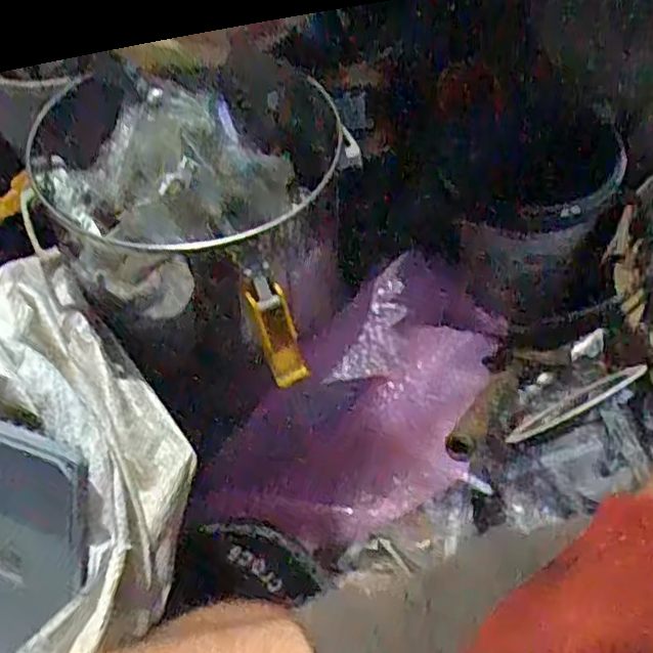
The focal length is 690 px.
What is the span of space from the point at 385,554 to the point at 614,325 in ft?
1.290

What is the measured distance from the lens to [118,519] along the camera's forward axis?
53.3 cm

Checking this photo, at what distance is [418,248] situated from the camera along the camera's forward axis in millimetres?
837

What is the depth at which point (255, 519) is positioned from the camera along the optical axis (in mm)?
756

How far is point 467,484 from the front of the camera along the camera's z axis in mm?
827

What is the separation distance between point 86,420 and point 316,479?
309mm

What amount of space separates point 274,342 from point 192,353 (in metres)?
0.144

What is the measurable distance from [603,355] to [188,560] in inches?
22.64

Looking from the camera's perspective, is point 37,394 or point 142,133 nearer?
point 37,394

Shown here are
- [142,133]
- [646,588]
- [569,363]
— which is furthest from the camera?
[569,363]

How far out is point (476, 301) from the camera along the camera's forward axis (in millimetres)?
865

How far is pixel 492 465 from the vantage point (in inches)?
32.84

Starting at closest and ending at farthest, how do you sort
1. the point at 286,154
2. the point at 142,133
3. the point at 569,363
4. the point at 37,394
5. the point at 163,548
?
the point at 37,394, the point at 163,548, the point at 142,133, the point at 286,154, the point at 569,363

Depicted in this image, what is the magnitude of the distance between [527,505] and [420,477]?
138 millimetres

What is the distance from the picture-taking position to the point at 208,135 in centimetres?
66.3

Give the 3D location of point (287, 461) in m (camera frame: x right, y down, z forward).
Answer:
(-0.044, 0.151, 0.776)

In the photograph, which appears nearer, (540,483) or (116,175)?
(116,175)

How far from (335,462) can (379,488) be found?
6.2cm

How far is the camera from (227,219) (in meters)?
0.688

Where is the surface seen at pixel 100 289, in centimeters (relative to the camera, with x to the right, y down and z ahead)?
(-21.7, -3.6, 66.6)

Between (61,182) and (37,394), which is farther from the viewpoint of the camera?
(61,182)

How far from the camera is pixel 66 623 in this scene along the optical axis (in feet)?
1.581

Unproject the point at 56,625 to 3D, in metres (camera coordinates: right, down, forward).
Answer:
(-0.186, 0.207, 0.479)
